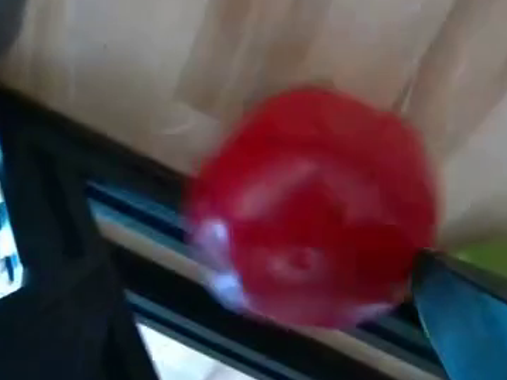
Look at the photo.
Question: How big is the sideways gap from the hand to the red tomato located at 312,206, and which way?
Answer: 13mm to the right

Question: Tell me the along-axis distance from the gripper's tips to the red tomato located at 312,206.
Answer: 12mm

